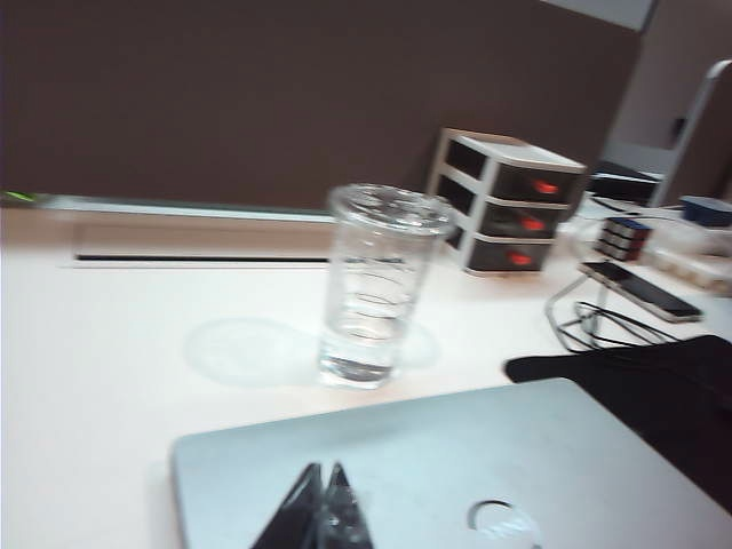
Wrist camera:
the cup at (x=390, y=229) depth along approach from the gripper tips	252mm
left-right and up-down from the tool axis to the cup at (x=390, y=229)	right: 17mm; down: 61mm
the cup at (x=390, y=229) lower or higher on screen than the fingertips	higher
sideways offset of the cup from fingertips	right: 17mm
